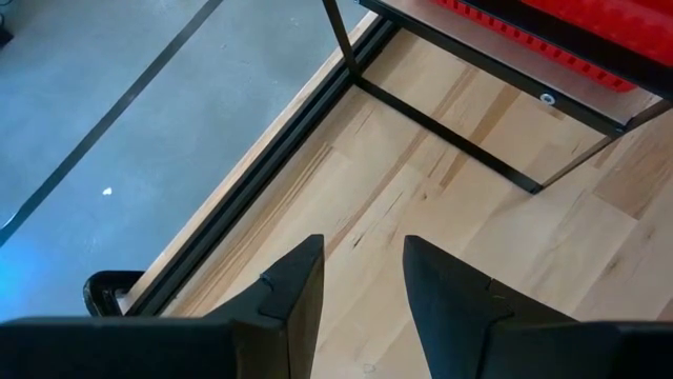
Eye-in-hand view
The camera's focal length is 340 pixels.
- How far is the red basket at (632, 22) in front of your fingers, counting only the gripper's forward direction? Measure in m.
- I'd say 0.042 m.
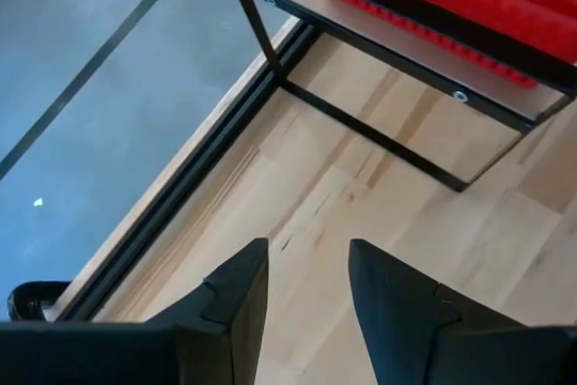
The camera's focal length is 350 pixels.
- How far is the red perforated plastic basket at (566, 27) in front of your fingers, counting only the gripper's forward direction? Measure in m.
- I'd say 0.041 m.
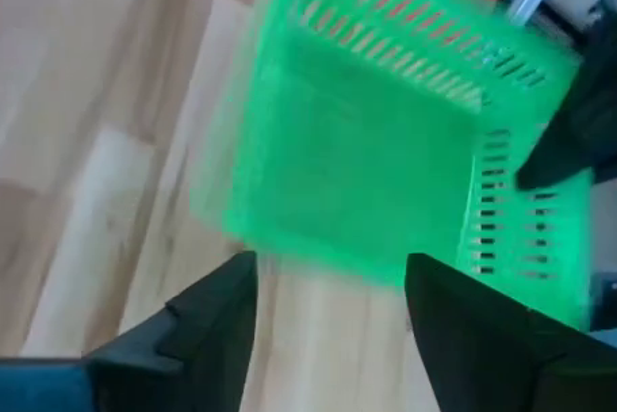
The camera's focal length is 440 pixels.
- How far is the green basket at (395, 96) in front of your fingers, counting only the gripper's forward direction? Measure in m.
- I'd say 0.282 m.
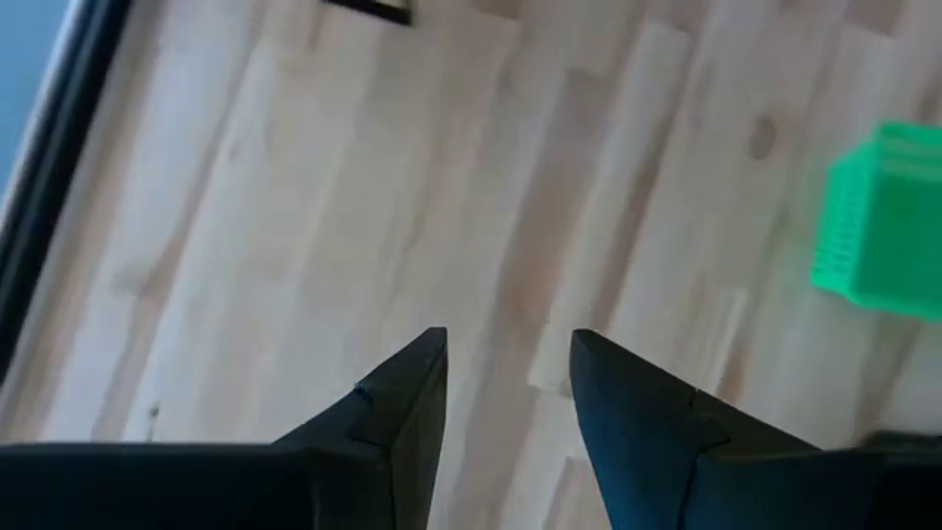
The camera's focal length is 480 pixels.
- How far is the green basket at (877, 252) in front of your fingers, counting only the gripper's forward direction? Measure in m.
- I'd say 0.229 m.
